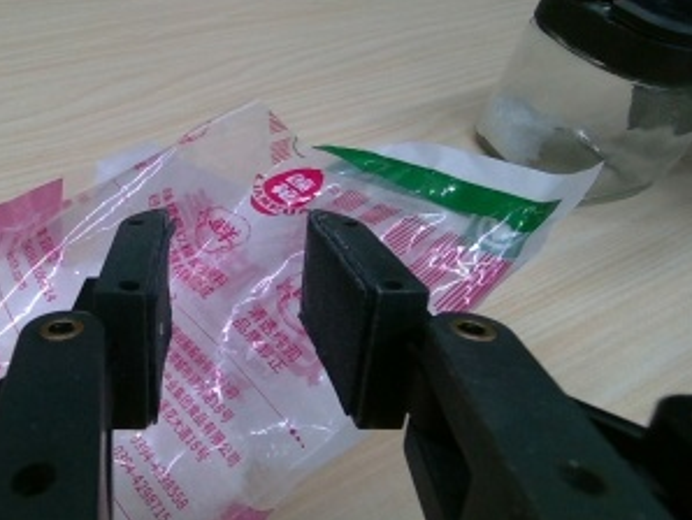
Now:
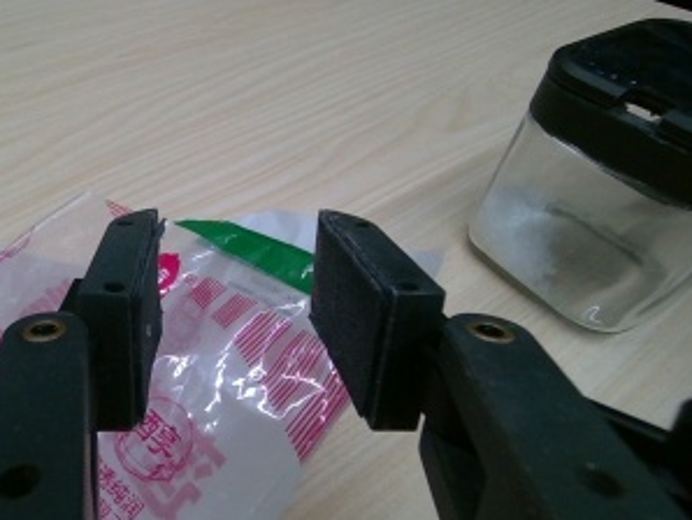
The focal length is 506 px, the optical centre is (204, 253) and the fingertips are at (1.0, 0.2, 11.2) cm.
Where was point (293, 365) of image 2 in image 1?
[438, 259]
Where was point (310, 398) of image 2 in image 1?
[454, 284]
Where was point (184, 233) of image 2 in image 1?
[326, 156]
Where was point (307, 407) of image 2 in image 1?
[453, 290]
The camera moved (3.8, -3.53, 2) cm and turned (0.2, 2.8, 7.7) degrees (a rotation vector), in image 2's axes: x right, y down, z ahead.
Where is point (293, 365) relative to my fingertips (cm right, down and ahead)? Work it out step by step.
Same point in image 1: (438, 259)
Lens distortion: small
With the camera's turn undone = (438, 259) rotated by (-0.2, -2.8, -7.7) degrees = (408, 232)
Disparity in y = 232 - 365 = -133 px
Pixels from centre = 232 - 253 = -21 px
Depth = (focal length × move down - pixels from centre × move ahead) / disparity = (506 × (-3.53) - (-21) × 2) / (-133) = (-1786.18 - (-42)) / (-133) = -1744.18 / (-133) = 13.1 cm
Right of the camera = (x - centre x) × depth / focal length = (293 - 204) × 13.1 / 506 = 2.3 cm
Down from the camera = (y - centre y) × depth / focal length = (365 - 253) × 13.1 / 506 = 2.9 cm
From the fingertips = (right, down, depth) - fingertips = (2.3, 2.9, 13.1) - (1.0, 0.2, 11.2) = (1.3, 2.7, 1.9) cm
Would the fingertips close on that exact spot? no
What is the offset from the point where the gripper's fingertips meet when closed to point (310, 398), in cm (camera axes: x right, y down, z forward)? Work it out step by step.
Same point in image 1: (454, 284)
Lens distortion: small
With the camera's turn undone = (454, 284) rotated by (-0.2, -2.8, -7.7) degrees = (426, 254)
Disparity in y = 254 - 398 = -144 px
Pixels from centre = 254 - 253 = 1 px
Depth = (focal length × move down - pixels from centre × move ahead) / disparity = (506 × (-3.53) - 1 × 2) / (-144) = (-1786.18 - 2) / (-144) = -1788.18 / (-144) = 12.4 cm
Right of the camera = (x - centre x) × depth / focal length = (310 - 204) × 12.4 / 506 = 2.6 cm
Down from the camera = (y - centre y) × depth / focal length = (398 - 253) × 12.4 / 506 = 3.6 cm
From the fingertips = (right, down, depth) - fingertips = (2.6, 3.6, 12.4) - (1.0, 0.2, 11.2) = (1.6, 3.4, 1.2) cm
Would the fingertips close on that exact spot? no
